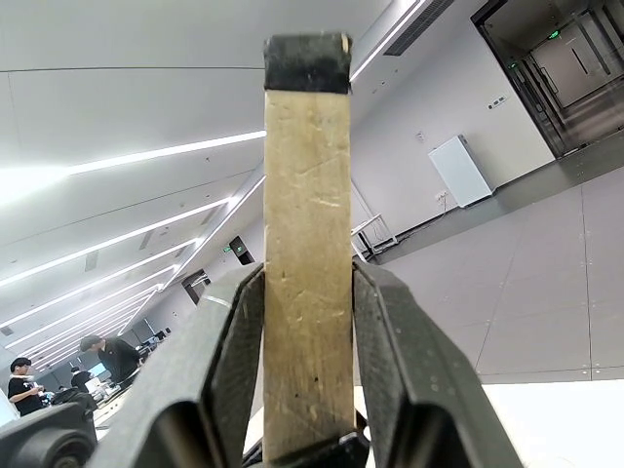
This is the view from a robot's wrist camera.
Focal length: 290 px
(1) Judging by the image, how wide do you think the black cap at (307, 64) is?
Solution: Close to 19 millimetres.
